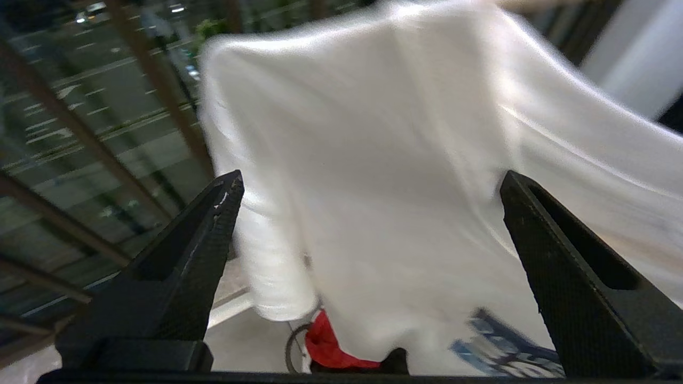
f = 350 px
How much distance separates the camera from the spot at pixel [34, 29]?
413 mm
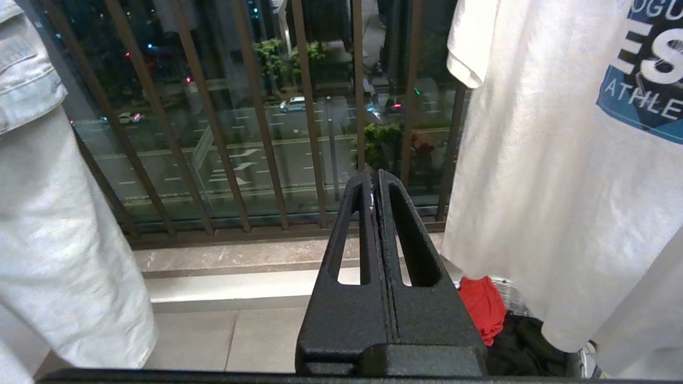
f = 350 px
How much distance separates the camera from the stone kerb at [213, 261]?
1166 mm
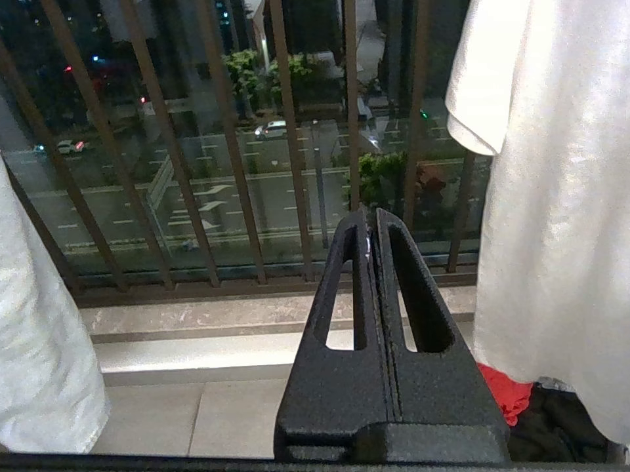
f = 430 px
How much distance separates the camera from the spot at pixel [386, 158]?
979 mm
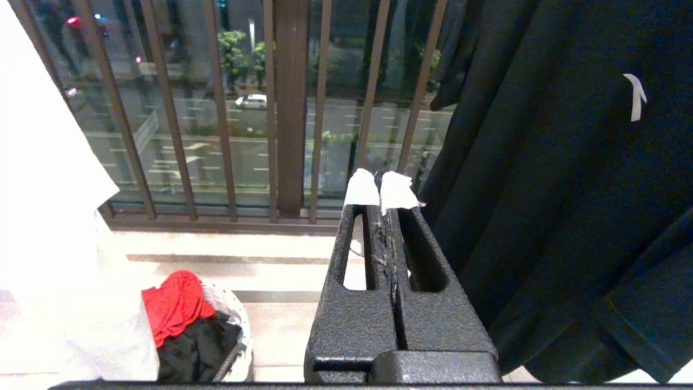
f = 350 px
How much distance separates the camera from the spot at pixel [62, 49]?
832 mm
